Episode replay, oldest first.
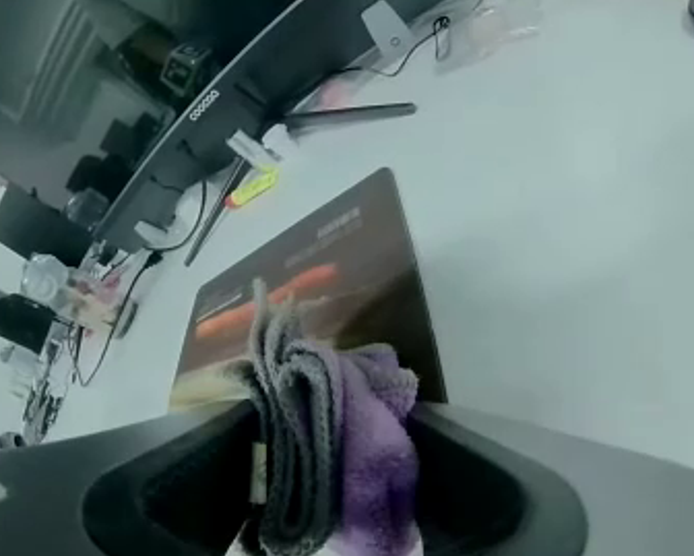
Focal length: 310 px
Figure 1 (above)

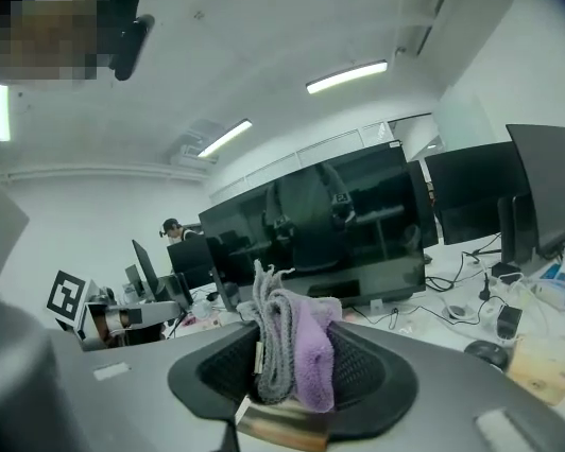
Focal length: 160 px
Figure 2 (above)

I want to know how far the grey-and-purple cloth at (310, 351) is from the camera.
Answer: 71 mm
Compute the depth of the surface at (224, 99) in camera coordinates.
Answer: 2453 mm
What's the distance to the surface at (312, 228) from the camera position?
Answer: 393 mm
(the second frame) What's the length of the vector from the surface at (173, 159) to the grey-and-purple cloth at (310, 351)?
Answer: 4394 mm
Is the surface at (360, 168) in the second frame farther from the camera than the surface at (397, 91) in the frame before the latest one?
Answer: yep
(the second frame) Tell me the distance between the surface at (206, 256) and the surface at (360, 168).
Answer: 1149 mm
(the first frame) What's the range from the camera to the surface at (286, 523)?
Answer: 81 mm
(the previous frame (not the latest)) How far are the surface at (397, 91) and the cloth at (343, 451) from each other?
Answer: 284 mm
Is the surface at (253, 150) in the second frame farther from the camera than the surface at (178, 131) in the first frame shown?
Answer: yep
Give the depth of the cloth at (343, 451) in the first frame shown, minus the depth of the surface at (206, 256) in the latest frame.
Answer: -1046 mm
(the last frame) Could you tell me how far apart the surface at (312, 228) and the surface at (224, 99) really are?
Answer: 3287 mm
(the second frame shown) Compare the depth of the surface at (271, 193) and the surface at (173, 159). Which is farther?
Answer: the surface at (173, 159)
